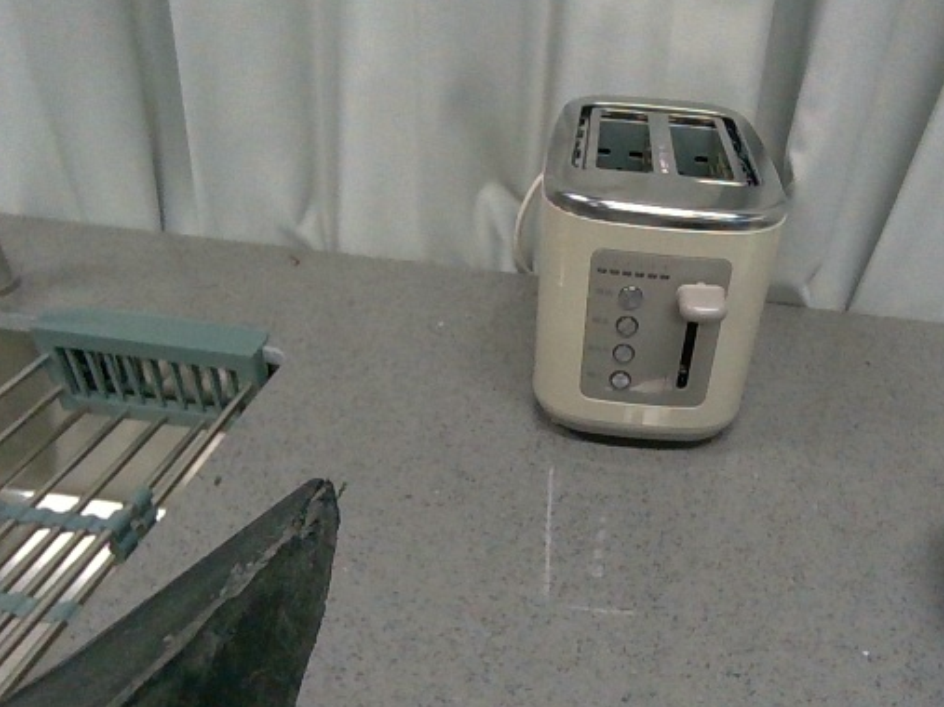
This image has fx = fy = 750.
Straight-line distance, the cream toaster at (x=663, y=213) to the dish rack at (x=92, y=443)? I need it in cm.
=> 48.3 centimeters
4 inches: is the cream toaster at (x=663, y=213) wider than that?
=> yes
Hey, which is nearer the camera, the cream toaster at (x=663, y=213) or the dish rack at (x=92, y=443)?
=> the cream toaster
